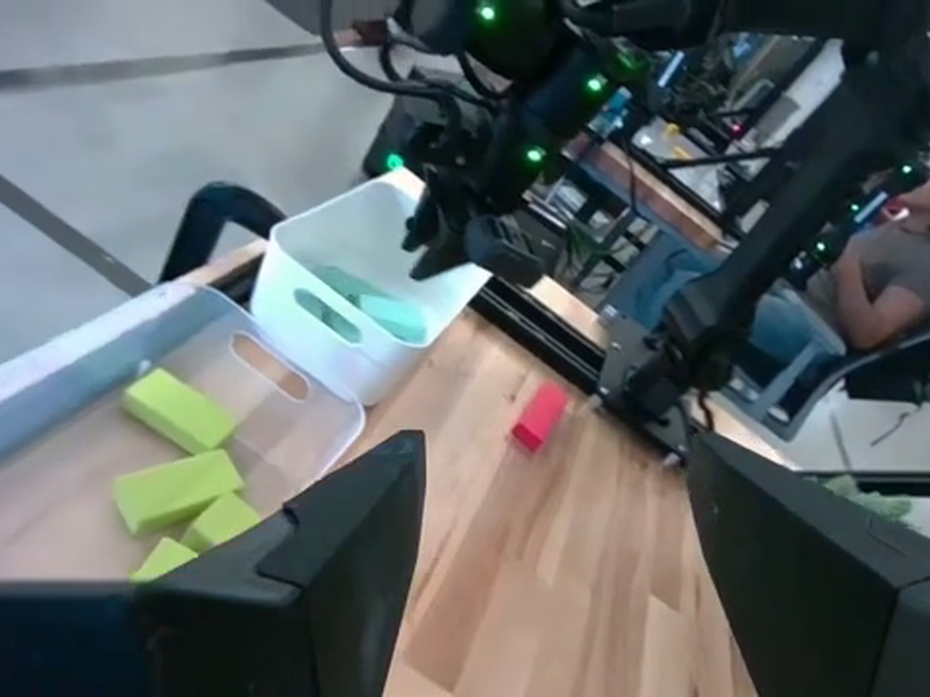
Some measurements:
> Relative to the TCP, is the yellow-green block at column 165, row 403 off to the right? (Y/N)
N
> In the wrist cam view, is the yellow-green cube at column 229, row 515 up or down from where the gripper points, and by how much (centimetres)? Round it. Digits only. Use signs: + is up.
-14
> Looking at the image, how far left or right of the fingertips is the yellow-green cube at column 229, row 515 (centimetres)? Round it. Digits only. Positive means right.
-16
